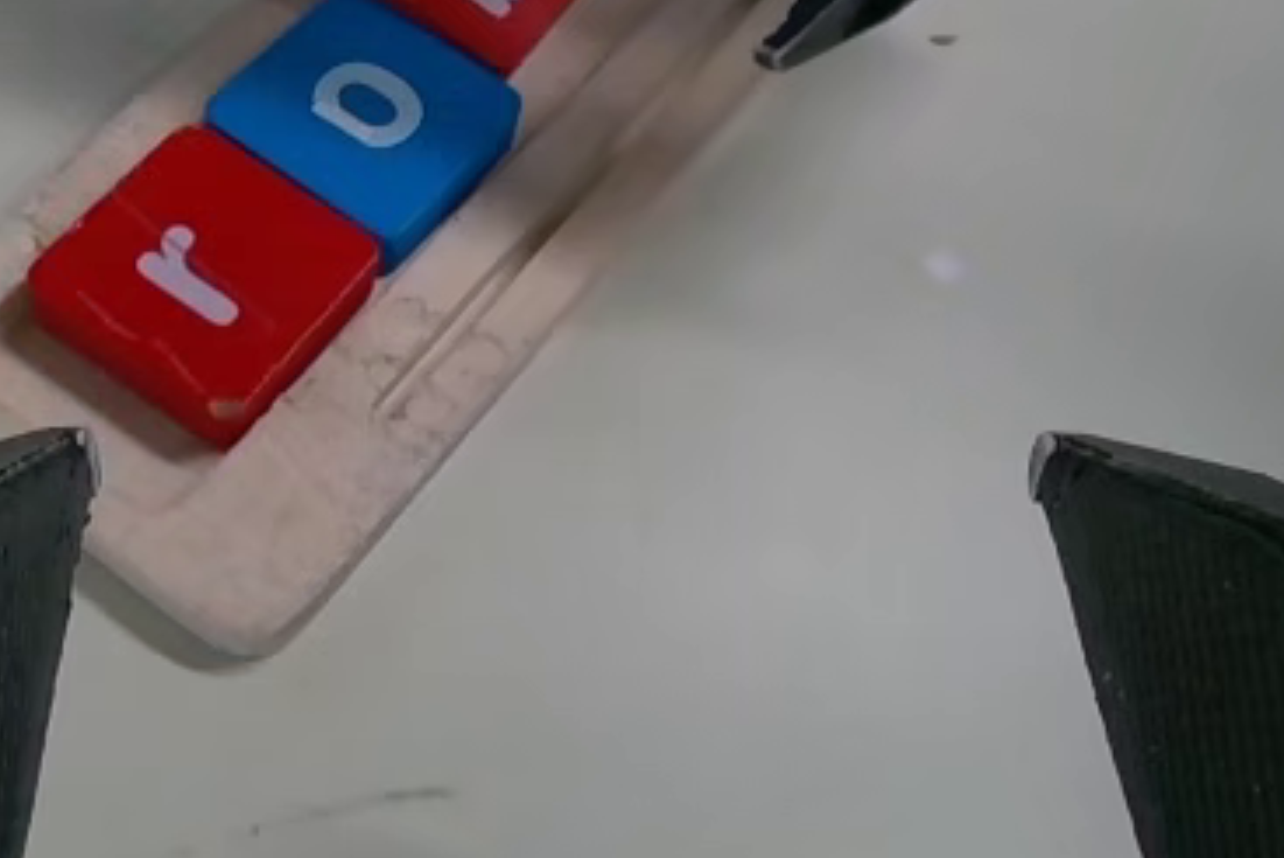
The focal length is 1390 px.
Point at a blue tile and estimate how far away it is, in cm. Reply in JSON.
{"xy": [358, 103], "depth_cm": 17.5}
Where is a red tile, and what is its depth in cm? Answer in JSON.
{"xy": [204, 285], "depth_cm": 15.9}
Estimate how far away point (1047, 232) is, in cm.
19.1
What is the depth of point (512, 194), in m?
0.179
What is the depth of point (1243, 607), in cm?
7.7
